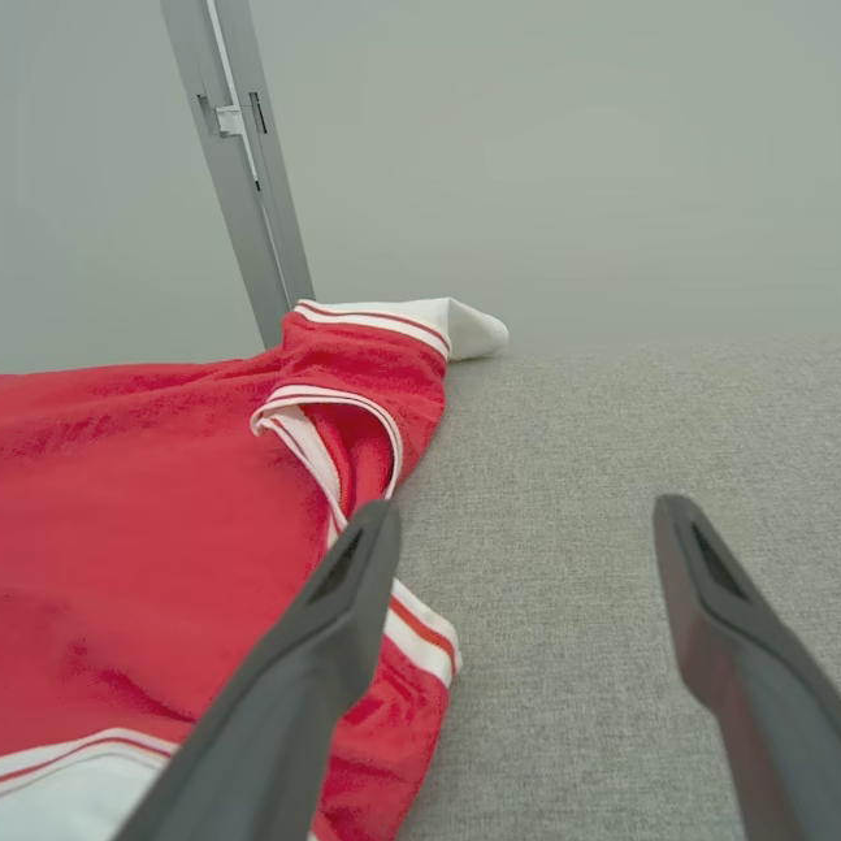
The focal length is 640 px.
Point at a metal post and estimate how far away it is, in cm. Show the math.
Location: (237, 156)
Endpoints: (210, 174), (282, 153)
Size in pixels = sqrt((282 - 210)^2 + (174 - 153)^2) = 75 px
Real size: about 7.6 cm
Depth = focal length * real size / size in pixels = 640 * 7.6 / 75 = 64.9 cm
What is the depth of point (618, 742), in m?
0.185
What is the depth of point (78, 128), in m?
0.608
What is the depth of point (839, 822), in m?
0.060
